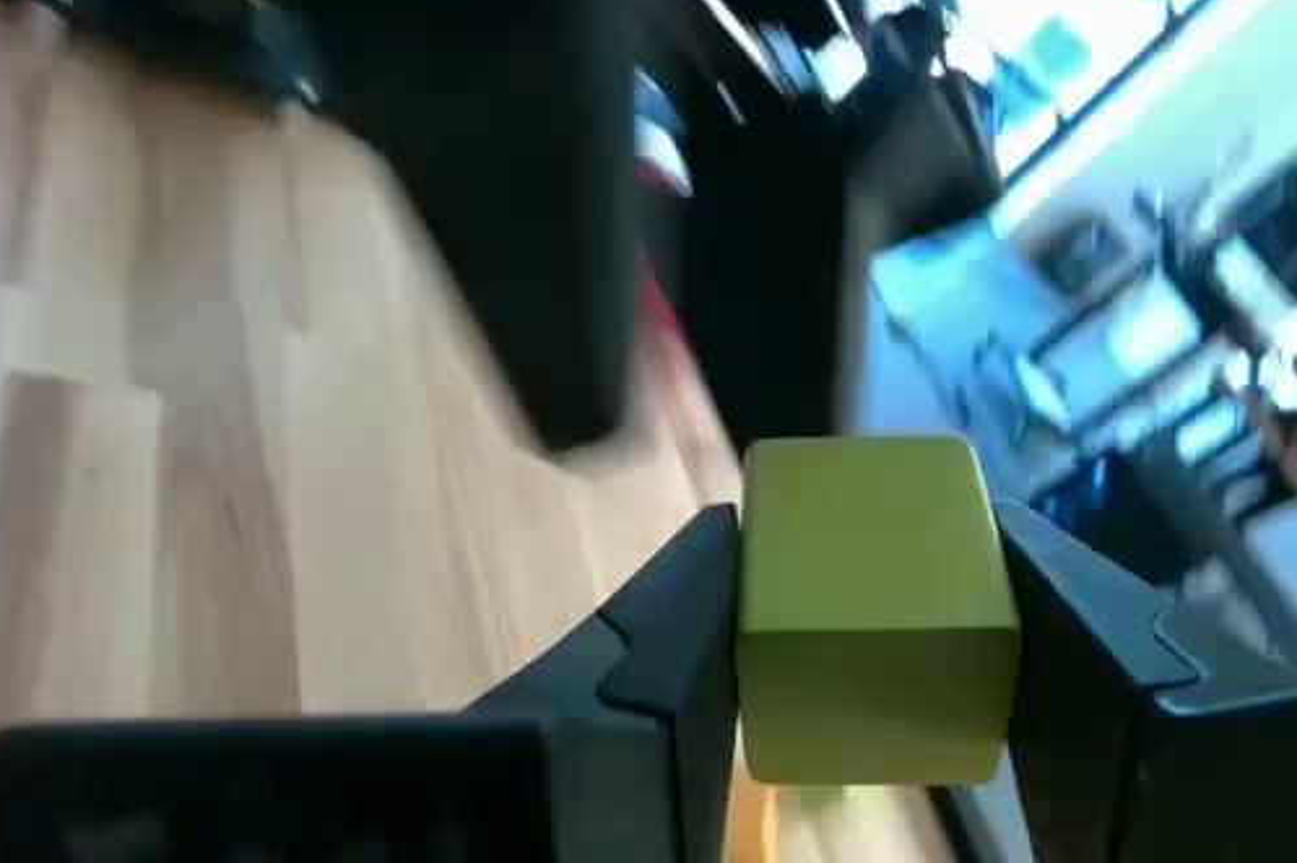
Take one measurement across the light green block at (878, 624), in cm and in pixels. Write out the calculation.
Actual size ≈ 4.0 cm
Opposite edges: (878, 437), (878, 783)
Size in pixels = 783 − 437 = 346 px
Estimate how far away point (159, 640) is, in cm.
27.1
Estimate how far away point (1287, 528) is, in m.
3.096
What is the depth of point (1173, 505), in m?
2.764
